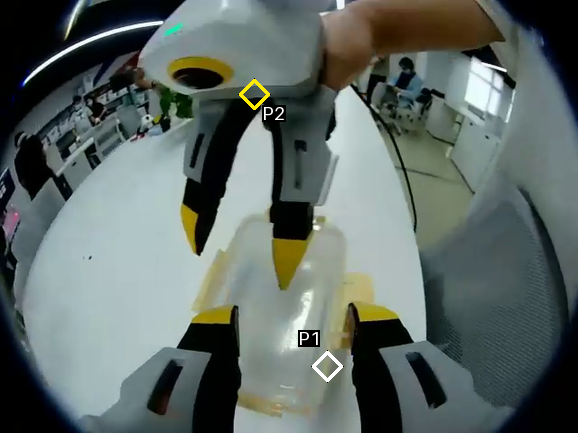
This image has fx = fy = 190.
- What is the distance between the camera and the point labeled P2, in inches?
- 3.1 inches
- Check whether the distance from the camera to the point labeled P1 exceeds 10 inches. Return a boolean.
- false
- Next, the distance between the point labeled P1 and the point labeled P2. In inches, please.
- 9.3 inches
